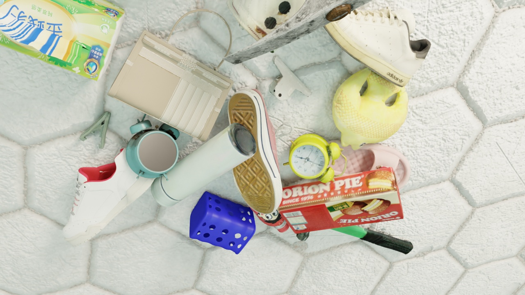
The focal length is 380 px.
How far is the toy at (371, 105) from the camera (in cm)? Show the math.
Edges: (359, 70), (359, 147)
Real size parallel to the image plane ≈ 14.8 cm
Apparent size = 147 − 70 = 77 px
Distance from the camera = focal length × real size ÷ apparent size = 380 × 14.8 ÷ 77 = 73.0 cm
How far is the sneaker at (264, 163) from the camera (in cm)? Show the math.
Edges: (244, 88), (263, 213)
Real size parallel to the image plane ≈ 23.8 cm
Apparent size = √((263 − 244)² + (213 − 88)²) = 126 px
Distance from the camera = focal length × real size ÷ apparent size = 380 × 23.8 ÷ 126 = 71.8 cm
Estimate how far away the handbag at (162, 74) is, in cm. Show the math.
Edges: (212, 10), (157, 119)
Real size parallel to the image plane ≈ 20.2 cm
Apparent size = √((212 − 157)² + (119 − 10)²) = 122 px
Distance from the camera = focal length × real size ÷ apparent size = 380 × 20.2 ÷ 122 = 62.9 cm
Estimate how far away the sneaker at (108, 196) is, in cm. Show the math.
Edges: (70, 243), (146, 177)
Real size parallel to the image plane ≈ 19.0 cm
Apparent size = √((146 − 70)² + (243 − 177)²) = 101 px
Distance from the camera = focal length × real size ÷ apparent size = 380 × 19.0 ÷ 101 = 71.5 cm
